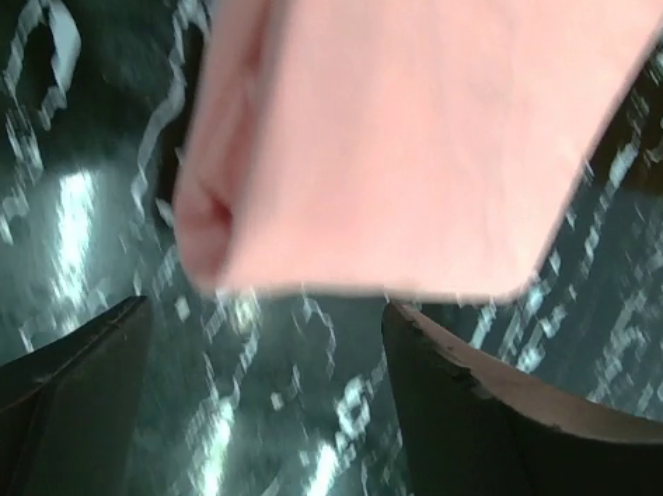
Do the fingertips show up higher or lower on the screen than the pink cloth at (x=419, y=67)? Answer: The fingertips are lower in the picture.
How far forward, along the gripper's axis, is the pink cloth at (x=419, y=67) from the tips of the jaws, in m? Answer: Close to 0.124 meters.
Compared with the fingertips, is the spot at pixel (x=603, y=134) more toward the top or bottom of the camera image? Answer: The spot at pixel (x=603, y=134) is closer to the top edge than the fingertips.
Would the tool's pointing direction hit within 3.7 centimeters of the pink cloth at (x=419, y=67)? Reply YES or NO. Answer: NO
